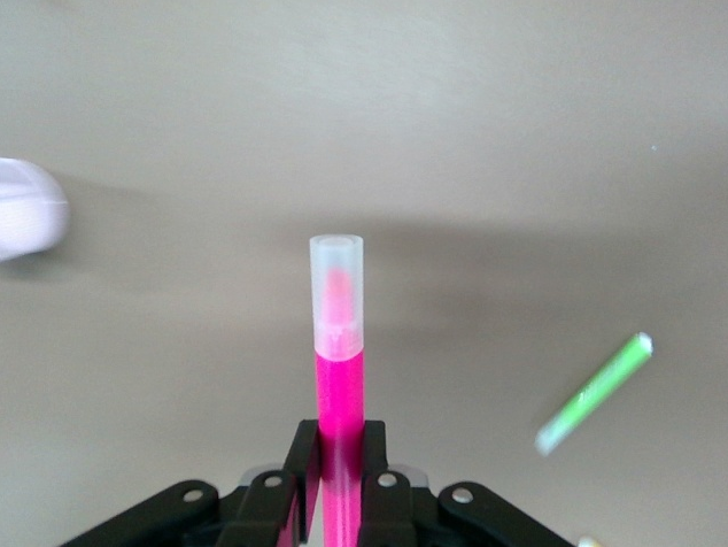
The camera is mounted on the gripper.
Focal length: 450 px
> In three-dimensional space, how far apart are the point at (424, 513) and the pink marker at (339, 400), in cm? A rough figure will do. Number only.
4
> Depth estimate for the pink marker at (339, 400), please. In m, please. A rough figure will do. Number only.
0.14
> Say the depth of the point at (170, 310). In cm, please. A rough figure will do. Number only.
40
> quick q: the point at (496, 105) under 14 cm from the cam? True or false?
false
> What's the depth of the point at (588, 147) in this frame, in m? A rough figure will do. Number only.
0.33
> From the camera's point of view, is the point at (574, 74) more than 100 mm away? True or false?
true
